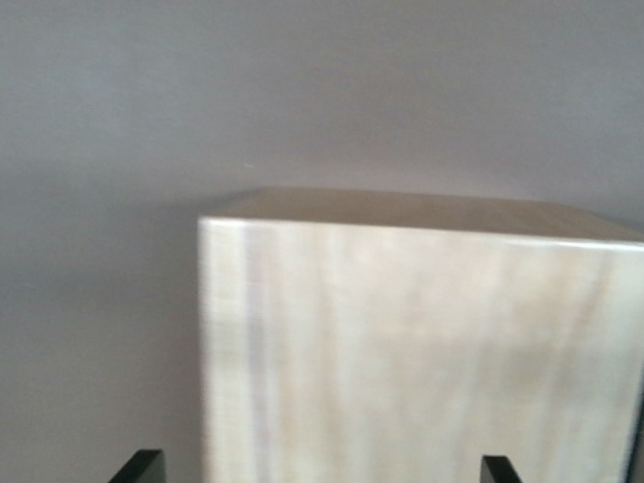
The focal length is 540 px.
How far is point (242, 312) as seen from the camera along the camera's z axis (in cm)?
31.0

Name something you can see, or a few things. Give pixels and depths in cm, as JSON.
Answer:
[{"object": "box", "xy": [436, 402], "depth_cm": 30.6}]

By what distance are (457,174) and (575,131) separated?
0.112m

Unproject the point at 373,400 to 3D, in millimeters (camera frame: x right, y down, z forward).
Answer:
(30, 95, 310)

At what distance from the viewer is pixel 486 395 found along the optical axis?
30.2 centimetres

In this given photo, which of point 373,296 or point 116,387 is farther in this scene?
point 116,387

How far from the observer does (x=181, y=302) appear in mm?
538

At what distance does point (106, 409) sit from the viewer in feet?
1.854

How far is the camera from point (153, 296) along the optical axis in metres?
0.540

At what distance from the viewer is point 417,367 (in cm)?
30.4

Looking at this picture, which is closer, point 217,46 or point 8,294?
point 217,46

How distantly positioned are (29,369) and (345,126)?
1.346 feet

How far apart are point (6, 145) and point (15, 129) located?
1.9cm

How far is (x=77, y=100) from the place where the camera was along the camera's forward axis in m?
0.517

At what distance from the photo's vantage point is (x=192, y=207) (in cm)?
52.2

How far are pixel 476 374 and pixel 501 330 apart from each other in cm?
3.0

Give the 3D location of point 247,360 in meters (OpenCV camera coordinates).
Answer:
(-0.044, 0.071, 0.315)
